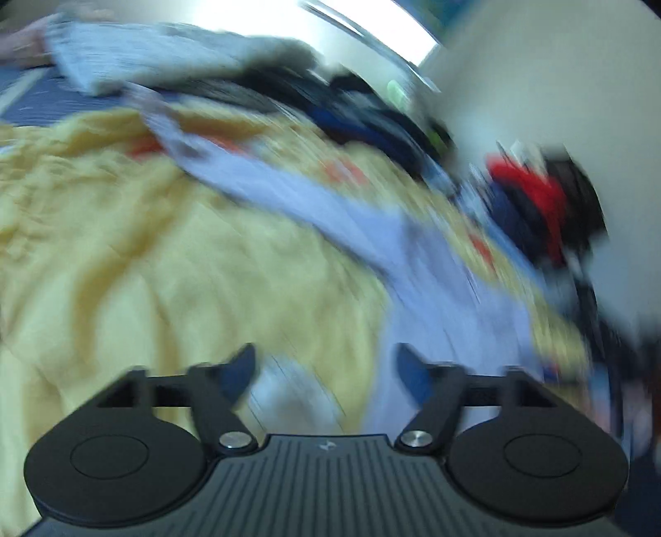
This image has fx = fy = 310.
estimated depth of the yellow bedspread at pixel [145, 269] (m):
0.19
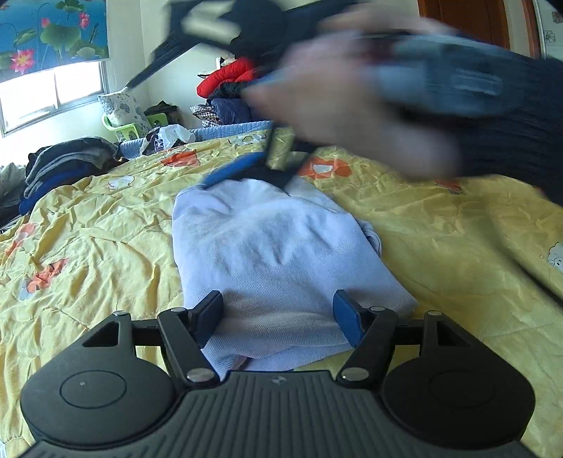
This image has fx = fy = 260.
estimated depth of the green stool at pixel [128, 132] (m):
1.67
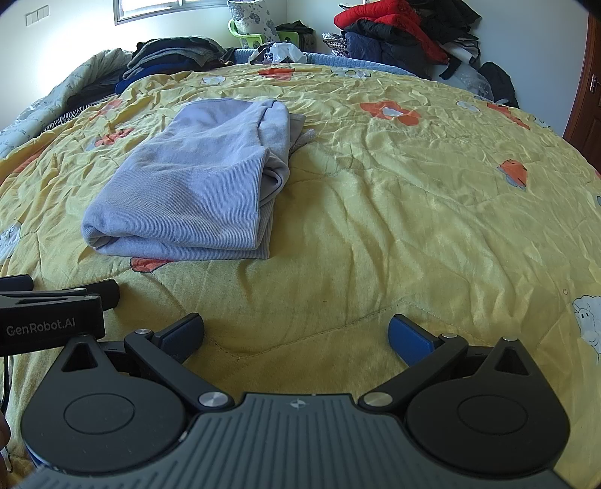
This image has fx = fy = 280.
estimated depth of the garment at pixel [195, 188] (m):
0.18
